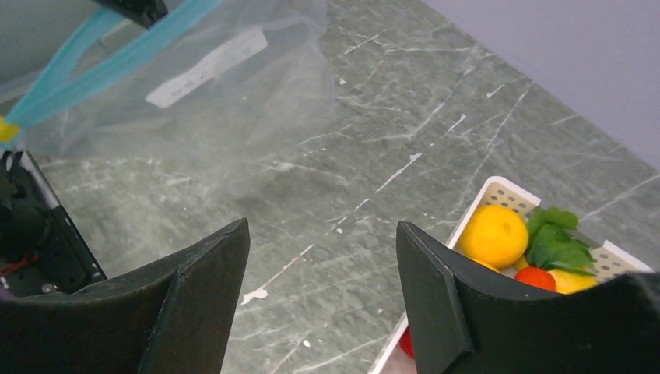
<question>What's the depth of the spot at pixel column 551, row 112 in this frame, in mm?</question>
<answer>Roughly 567 mm</answer>
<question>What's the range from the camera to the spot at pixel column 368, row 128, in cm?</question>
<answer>Roughly 52.7 cm</answer>
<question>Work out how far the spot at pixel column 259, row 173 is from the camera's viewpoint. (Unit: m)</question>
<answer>Roughly 0.479 m</answer>
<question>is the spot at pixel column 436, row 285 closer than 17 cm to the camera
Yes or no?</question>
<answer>Yes</answer>
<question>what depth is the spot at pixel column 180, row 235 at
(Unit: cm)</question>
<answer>Roughly 43.4 cm</answer>
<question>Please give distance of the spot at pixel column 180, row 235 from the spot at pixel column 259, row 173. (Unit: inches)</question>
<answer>Roughly 5.2 in</answer>
